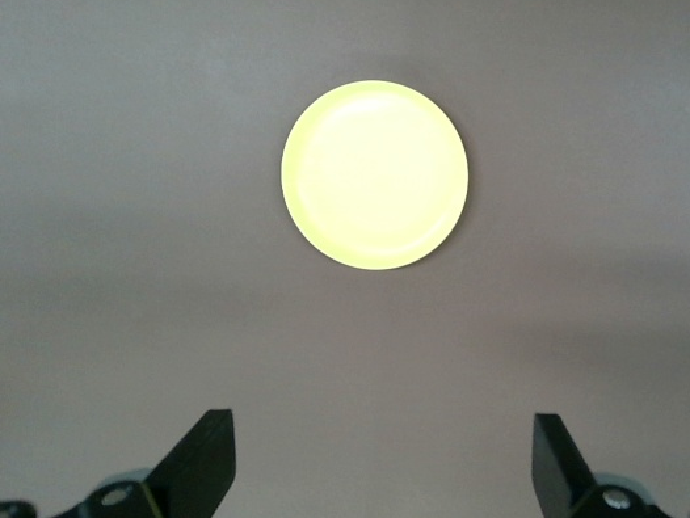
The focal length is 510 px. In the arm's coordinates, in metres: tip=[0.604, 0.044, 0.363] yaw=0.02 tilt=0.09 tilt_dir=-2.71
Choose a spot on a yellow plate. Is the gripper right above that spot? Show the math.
Yellow plate: pixel (374, 171)
Spot straight below the gripper: (436, 246)
Offset right in the image ≈ -0.063 m
Offset up in the image ≈ 0.075 m
Image right, in the arm's axes = (cos(yaw), sin(yaw)) = (cos(0.02), sin(0.02)) = (1.000, 0.020)
Image up, in the arm's axes = (-sin(yaw), cos(yaw)) = (-0.020, 1.000)
Move = offset right * image right + offset up * image up = -0.063 * (1.000, 0.020) + 0.075 * (-0.020, 1.000) = (-0.065, 0.074) m
Target = tip + move = (0.604, 0.044) + (-0.065, 0.074) = (0.539, 0.118) m
Length of the move = sqrt((-0.065)^2 + 0.074^2) = 0.098 m
Lined up (within 0.02 m)? 0.098 >= 0.02, so no
